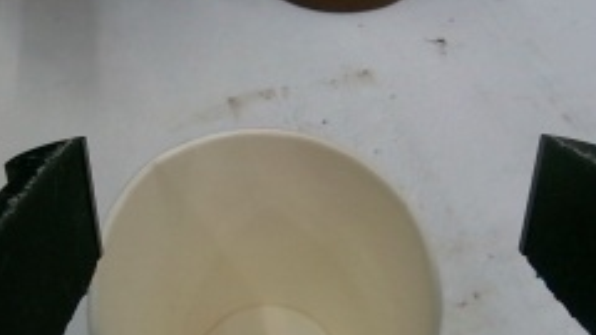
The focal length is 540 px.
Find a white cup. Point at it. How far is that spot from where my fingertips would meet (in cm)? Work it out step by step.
Where the fingertips would meet: pixel (311, 226), depth: about 11.2 cm
White cup: pixel (266, 303), depth: about 20.1 cm
Forward = object depth - fingertip depth = 20.1 - 11.2 = 8.9 cm
Right of the fingertips: about -0.9 cm
Down from the fingertips: about 3.4 cm
Distance = sqrt(forward^2 + right^2 + down^2) = sqrt(8.9^2 + (-0.9)^2 + 3.4^2) = 9.6 cm
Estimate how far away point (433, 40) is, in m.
0.29
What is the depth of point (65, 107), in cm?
25.8
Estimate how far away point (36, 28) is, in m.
0.29
